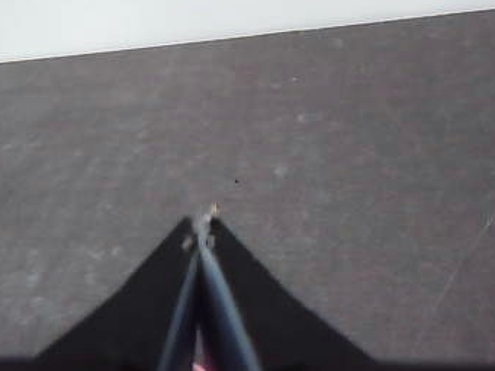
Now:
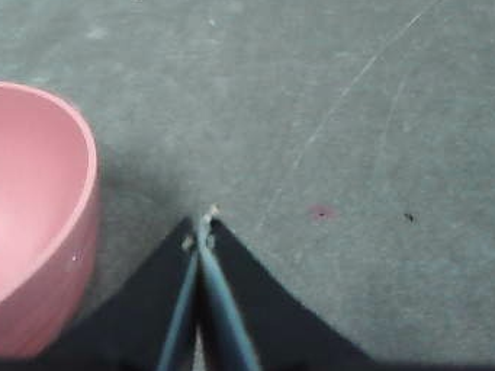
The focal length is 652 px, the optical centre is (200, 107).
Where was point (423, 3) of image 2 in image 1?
[494, 206]
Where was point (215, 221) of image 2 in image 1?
on the gripper
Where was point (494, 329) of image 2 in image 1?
out of view
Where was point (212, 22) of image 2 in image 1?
[305, 215]
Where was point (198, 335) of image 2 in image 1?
on the gripper
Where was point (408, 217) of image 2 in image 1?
out of view
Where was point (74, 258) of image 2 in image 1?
out of view
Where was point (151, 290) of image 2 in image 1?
on the gripper
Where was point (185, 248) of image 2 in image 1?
on the gripper
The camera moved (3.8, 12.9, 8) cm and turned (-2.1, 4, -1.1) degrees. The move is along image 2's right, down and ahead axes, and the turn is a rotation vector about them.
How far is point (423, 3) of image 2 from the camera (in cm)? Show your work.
Same point in image 1: (494, 206)
Lens distortion: small
Corrected for the turn = (494, 206) rotated by (2.1, -4, 1.1) degrees = (438, 184)
Shift in y = 184 − 3 = 181 px
Pixels from centre = 184 − 107 = 77 px
Depth = (focal length × move down − pixels from centre × move ahead) ÷ shift = (652 × 12.9 − 77 × 8) ÷ 181 = (8410.8 − 616) ÷ 181 = 7794.8 ÷ 181 = 43.1 cm
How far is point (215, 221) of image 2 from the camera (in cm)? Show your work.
Same point in image 1: it moves with the camera, so can't triangulate
Depth by eye ≈ 13.0 cm
